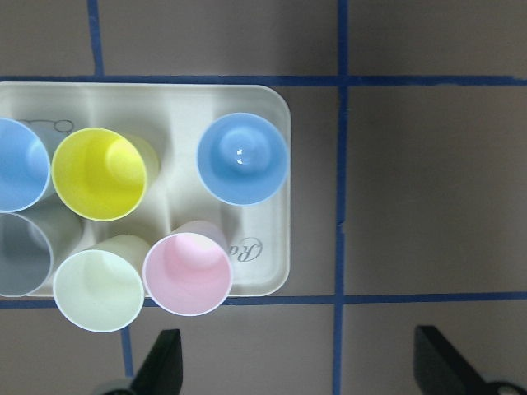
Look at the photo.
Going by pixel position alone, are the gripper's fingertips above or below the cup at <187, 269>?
below

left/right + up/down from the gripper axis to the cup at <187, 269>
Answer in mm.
left by 86 millimetres, down by 29 millimetres

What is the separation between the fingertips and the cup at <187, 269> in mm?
214 millimetres

